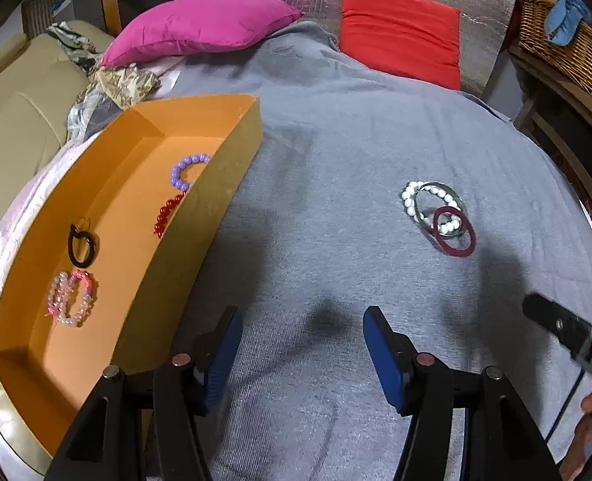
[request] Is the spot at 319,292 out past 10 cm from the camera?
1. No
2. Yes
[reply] 2
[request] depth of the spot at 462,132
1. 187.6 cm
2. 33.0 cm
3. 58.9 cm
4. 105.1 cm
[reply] 2
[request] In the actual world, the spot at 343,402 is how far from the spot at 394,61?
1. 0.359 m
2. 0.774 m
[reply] 2
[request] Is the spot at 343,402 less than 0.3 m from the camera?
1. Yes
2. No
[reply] 1
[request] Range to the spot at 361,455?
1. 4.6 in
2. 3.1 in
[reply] 1
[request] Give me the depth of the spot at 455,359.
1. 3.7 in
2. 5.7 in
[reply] 2
